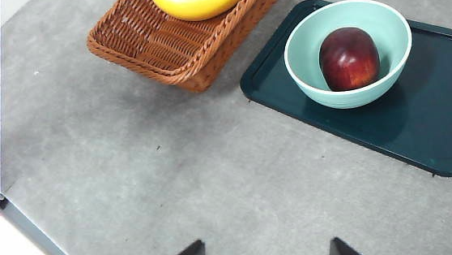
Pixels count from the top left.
If each half of the frame held a separate inventory, which half's inventory, right or left, would be missing the dark maroon plum?
(A) left
(B) right
A
Which direction of camera yaw, left or right, would bring the dark maroon plum closer to the middle of the image?
(A) right
(B) left
A
Which side of the image centre has room free of the bowl at (391, 30), right or left?
(A) right
(B) left
B
